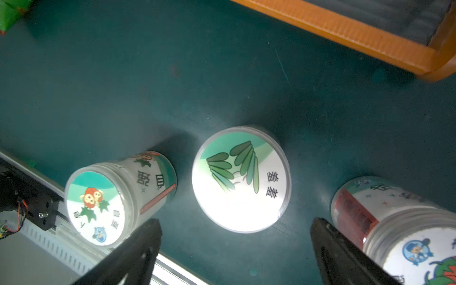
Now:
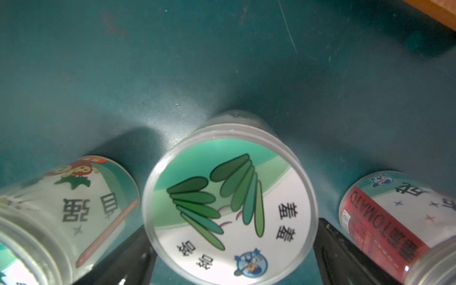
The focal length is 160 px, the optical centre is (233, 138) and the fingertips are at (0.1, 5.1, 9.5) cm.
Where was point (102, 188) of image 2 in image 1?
[156, 170]
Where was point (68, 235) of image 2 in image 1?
[139, 191]
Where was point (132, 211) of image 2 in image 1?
[171, 191]
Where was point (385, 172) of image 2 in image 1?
[368, 177]
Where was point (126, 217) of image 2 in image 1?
[168, 194]
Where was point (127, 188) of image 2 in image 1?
[170, 174]
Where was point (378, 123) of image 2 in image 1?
[359, 136]
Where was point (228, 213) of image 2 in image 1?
[238, 176]
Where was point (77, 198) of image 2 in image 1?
[144, 171]
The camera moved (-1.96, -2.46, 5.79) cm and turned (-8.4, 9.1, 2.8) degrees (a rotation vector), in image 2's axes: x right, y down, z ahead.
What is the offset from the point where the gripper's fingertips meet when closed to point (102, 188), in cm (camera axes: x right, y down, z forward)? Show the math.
In image 1: (156, 170)
Lens distortion: small
Without the rotation = (156, 170) rotated by (8.4, -9.1, -2.8) degrees = (125, 153)
Shift in y = 153 - 188 = -35 px
Pixels from centre = 153 - 138 = 15 px
Depth = (focal length * move down - pixels from centre * move ahead) / shift = (160 * (-2.46) - 15 * 5.79) / (-35) = (-393.6 - 86.85) / (-35) = -480.45 / (-35) = 13.7 cm
Right of the camera: about -11.3 cm
Down from the camera: about 4.0 cm
Offset = (right, down, depth) - fingertips = (-11.3, 4.0, 13.7) - (0.1, 5.1, 9.5) = (-11.4, -1.1, 4.2) cm
If I closed now, would that point be between the fingertips? no
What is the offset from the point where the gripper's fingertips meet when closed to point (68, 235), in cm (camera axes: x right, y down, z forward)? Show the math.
In image 1: (139, 191)
Lens distortion: small
Without the rotation = (139, 191) rotated by (8.4, -9.1, -2.8) degrees = (108, 176)
Shift in y = 176 - 235 = -59 px
Pixels from centre = 176 - 138 = 38 px
Depth = (focal length * move down - pixels from centre * move ahead) / shift = (160 * (-2.46) - 38 * 5.79) / (-59) = (-393.6 - 220.02) / (-59) = -613.62 / (-59) = 10.4 cm
Right of the camera: about -10.7 cm
Down from the camera: about 5.9 cm
Offset = (right, down, depth) - fingertips = (-10.7, 5.9, 10.4) - (0.1, 5.1, 9.5) = (-10.8, 0.8, 0.9) cm
If I closed now, would that point be between the fingertips? no
